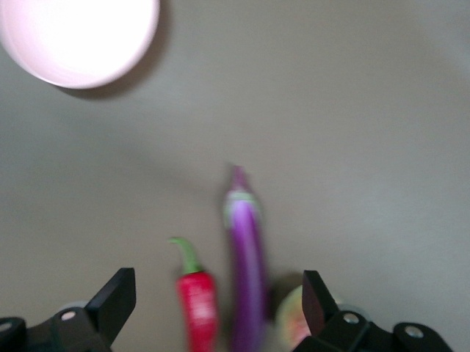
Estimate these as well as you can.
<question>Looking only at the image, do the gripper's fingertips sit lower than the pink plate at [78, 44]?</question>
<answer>yes</answer>
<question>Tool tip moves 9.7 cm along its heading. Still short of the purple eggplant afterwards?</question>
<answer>yes</answer>
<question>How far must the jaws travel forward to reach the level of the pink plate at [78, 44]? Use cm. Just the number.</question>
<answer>21.0</answer>
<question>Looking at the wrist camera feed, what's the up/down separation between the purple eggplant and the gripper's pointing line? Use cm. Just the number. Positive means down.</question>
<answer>-0.6</answer>
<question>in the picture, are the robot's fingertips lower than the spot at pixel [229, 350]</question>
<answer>no</answer>
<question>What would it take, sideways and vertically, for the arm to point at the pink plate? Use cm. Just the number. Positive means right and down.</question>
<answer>[-18.9, -21.4]</answer>
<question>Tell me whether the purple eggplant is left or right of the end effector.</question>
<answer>right</answer>
